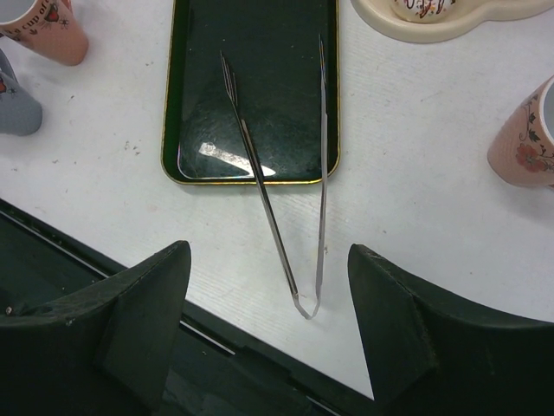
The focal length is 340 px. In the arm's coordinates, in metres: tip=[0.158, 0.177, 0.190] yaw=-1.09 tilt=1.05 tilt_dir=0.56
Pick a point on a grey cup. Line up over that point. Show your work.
Grey cup: pixel (20, 108)
Where the gripper would land: (297, 259)
Gap right in the image ≈ -0.300 m
Gap up in the image ≈ 0.163 m
Image right, in the arm's axes = (cos(yaw), sin(yaw)) = (cos(-1.09), sin(-1.09)) = (0.462, -0.887)
Image up, in the arm's axes = (-sin(yaw), cos(yaw)) = (0.887, 0.462)
Move = gap right × image right + gap up × image up = -0.300 × (0.462, -0.887) + 0.163 × (0.887, 0.462) = (0.006, 0.341) m
Goal = tip + move = (0.158, 0.177) + (0.006, 0.341) = (0.164, 0.518) m
Length of the move = √(0.006² + 0.341²) = 0.341 m
Lined up before moving (within 0.02 m)? 0.341 ≥ 0.02, so no
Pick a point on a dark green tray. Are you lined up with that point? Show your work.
Dark green tray: pixel (268, 39)
Where the gripper would land: (297, 259)
Gap right in the image ≈ -0.030 m
Gap up in the image ≈ 0.243 m
Image right, in the arm's axes = (cos(yaw), sin(yaw)) = (cos(-1.09), sin(-1.09)) = (0.462, -0.887)
Image up, in the arm's axes = (-sin(yaw), cos(yaw)) = (0.887, 0.462)
Move = gap right × image right + gap up × image up = -0.030 × (0.462, -0.887) + 0.243 × (0.887, 0.462) = (0.202, 0.139) m
Goal = tip + move = (0.158, 0.177) + (0.202, 0.139) = (0.360, 0.316) m
Length of the move = √(0.202² + 0.139²) = 0.245 m
Lined up (within 0.02 m)? 0.245 ≥ 0.02, so no
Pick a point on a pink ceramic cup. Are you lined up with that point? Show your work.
Pink ceramic cup: pixel (520, 155)
Where the gripper would land: (297, 259)
Gap right in the image ≈ 0.183 m
Gap up in the image ≈ 0.080 m
Image right, in the arm's axes = (cos(yaw), sin(yaw)) = (cos(-1.09), sin(-1.09)) = (0.462, -0.887)
Image up, in the arm's axes = (-sin(yaw), cos(yaw)) = (0.887, 0.462)
Move = gap right × image right + gap up × image up = 0.183 × (0.462, -0.887) + 0.080 × (0.887, 0.462) = (0.156, -0.125) m
Goal = tip + move = (0.158, 0.177) + (0.156, -0.125) = (0.314, 0.052) m
Length of the move = √(0.156² + (-0.125)²) = 0.200 m
Lined up (within 0.02 m)? 0.200 ≥ 0.02, so no
